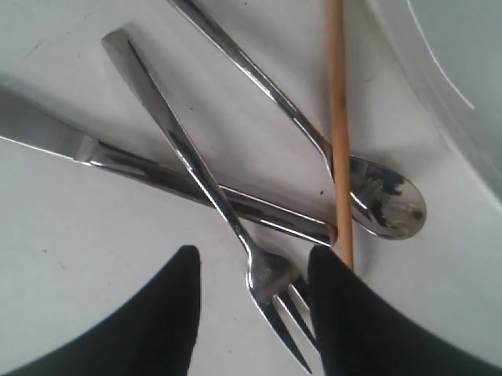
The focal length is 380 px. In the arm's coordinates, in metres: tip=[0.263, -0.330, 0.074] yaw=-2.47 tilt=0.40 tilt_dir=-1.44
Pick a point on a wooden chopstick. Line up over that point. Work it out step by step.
Wooden chopstick: pixel (337, 117)
Going straight down, the gripper lands at: (231, 244)
Offset right in the image ≈ 0.042 m
Offset up in the image ≈ 0.053 m
Image right, in the arm's axes = (cos(yaw), sin(yaw)) = (cos(-2.47), sin(-2.47)) = (-0.783, -0.622)
Image up, in the arm's axes = (-sin(yaw), cos(yaw)) = (0.622, -0.783)
Move = offset right × image right + offset up × image up = 0.042 × (-0.783, -0.622) + 0.053 × (0.622, -0.783) = (0.000, -0.068) m
New position = tip + move = (0.263, -0.330) + (0.000, -0.068) = (0.263, -0.398) m
Distance to move = √(0.000² + (-0.068)²) = 0.068 m
Lined up already (within 0.02 m)? 0.068 ≥ 0.02, so no
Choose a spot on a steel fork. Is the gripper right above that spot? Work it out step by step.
Steel fork: pixel (197, 168)
Going straight down, the gripper lands at: (231, 244)
Offset right in the image ≈ -0.015 m
Offset up in the image ≈ 0.032 m
Image right, in the arm's axes = (cos(yaw), sin(yaw)) = (cos(-2.47), sin(-2.47)) = (-0.783, -0.622)
Image up, in the arm's axes = (-sin(yaw), cos(yaw)) = (0.622, -0.783)
Move = offset right × image right + offset up × image up = -0.015 × (-0.783, -0.622) + 0.032 × (0.622, -0.783) = (0.032, -0.016) m
New position = tip + move = (0.263, -0.330) + (0.032, -0.016) = (0.295, -0.346) m
Distance to move = √(0.032² + (-0.016)²) = 0.036 m
Lined up (within 0.02 m)? 0.036 ≥ 0.02, so no
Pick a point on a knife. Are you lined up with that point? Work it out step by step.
Knife: pixel (47, 133)
Going straight down, the gripper lands at: (231, 244)
Offset right in the image ≈ -0.071 m
Offset up in the image ≈ 0.045 m
Image right, in the arm's axes = (cos(yaw), sin(yaw)) = (cos(-2.47), sin(-2.47)) = (-0.783, -0.622)
Image up, in the arm's axes = (-sin(yaw), cos(yaw)) = (0.622, -0.783)
Move = offset right × image right + offset up × image up = -0.071 × (-0.783, -0.622) + 0.045 × (0.622, -0.783) = (0.084, 0.009) m
New position = tip + move = (0.263, -0.330) + (0.084, 0.009) = (0.347, -0.321) m
Distance to move = √(0.084² + 0.009²) = 0.084 m
Lined up (within 0.02 m)? 0.084 ≥ 0.02, so no
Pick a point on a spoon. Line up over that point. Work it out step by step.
Spoon: pixel (388, 205)
Going straight down, the gripper lands at: (231, 244)
Offset right in the image ≈ 0.059 m
Offset up in the image ≈ 0.018 m
Image right, in the arm's axes = (cos(yaw), sin(yaw)) = (cos(-2.47), sin(-2.47)) = (-0.783, -0.622)
Image up, in the arm's axes = (-sin(yaw), cos(yaw)) = (0.622, -0.783)
Move = offset right × image right + offset up × image up = 0.059 × (-0.783, -0.622) + 0.018 × (0.622, -0.783) = (-0.035, -0.051) m
New position = tip + move = (0.263, -0.330) + (-0.035, -0.051) = (0.228, -0.381) m
Distance to move = √((-0.035)² + (-0.051)²) = 0.062 m
Lined up already (within 0.02 m)? 0.062 ≥ 0.02, so no
